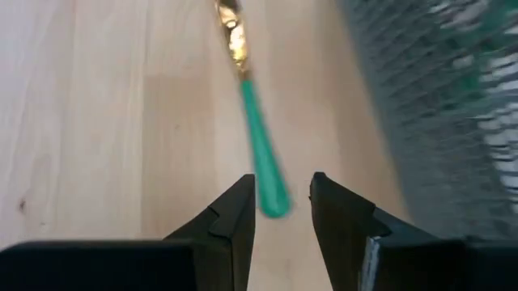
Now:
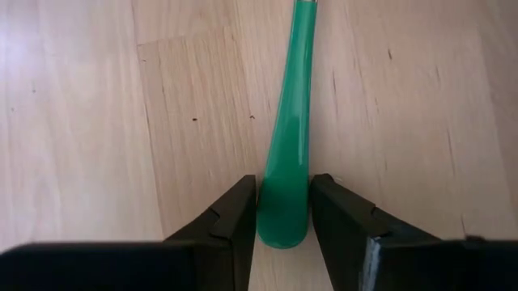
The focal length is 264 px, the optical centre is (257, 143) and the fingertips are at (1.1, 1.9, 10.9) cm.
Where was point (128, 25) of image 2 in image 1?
[140, 63]
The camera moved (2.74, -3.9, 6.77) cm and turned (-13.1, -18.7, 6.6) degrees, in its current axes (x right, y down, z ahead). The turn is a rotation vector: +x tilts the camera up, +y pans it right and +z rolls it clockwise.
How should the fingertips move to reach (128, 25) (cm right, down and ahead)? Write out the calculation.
Same point in image 1: (140, 63)
Lens distortion: small
Without the rotation = (140, 63) rotated by (13.1, 18.7, -6.6) degrees = (216, 12)
Shift in x = 216 - 128 = 88 px
Pixels from centre = 216 - 257 = -41 px
Depth = (focal length × move right - pixels from centre × move ahead) / shift = (264 × 2.74 - (-41) × 6.77) / 88 = (723.36 - (-277.57)) / 88 = 1000.93 / 88 = 11.4 cm
Right of the camera = (x - centre x) × depth / focal length = (128 - 257) × 11.4 / 264 = -5.6 cm
Down from the camera = (y - centre y) × depth / focal length = (25 - 143) × 11.4 / 264 = -5.1 cm
From the fingertips = (right, down, depth) - fingertips = (-5.6, -5.1, 11.4) - (1.1, 1.9, 10.9) = (-6.7, -7.0, 0.5) cm
Between the fingers? no
